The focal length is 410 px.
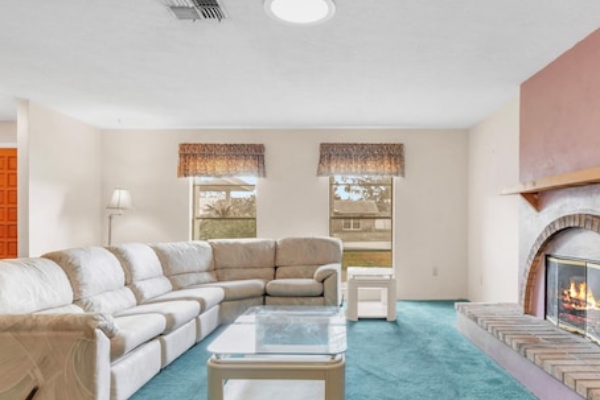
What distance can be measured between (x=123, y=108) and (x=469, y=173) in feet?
14.6

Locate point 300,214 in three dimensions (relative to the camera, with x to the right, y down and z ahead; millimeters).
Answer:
(27, 215, 5769)

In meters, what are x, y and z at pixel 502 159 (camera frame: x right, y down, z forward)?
(2.26, -0.45, 4.38)

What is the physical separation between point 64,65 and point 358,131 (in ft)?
11.3

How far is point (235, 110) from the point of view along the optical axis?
16.2 ft

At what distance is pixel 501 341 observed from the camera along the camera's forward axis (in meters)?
2.77

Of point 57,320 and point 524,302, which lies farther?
point 524,302

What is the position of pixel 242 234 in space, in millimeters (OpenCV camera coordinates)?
(-812, 509, 5980)

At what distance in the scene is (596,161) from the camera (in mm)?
2562

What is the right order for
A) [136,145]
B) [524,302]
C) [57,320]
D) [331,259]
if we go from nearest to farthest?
[57,320]
[524,302]
[331,259]
[136,145]

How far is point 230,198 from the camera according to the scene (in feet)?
19.8

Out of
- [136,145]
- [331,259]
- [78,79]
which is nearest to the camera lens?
[78,79]

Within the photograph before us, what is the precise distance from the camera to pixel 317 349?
2253 mm

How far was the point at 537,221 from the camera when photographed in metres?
3.24

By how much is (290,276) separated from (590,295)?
3.10 metres

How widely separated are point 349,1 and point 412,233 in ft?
12.3

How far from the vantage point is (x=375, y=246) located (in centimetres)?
580

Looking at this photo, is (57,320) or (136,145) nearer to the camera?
(57,320)

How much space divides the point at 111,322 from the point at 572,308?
3068mm

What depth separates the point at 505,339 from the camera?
2.68m

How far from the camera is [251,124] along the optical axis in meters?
5.65

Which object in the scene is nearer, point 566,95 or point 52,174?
point 566,95

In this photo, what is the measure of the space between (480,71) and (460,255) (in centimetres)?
286
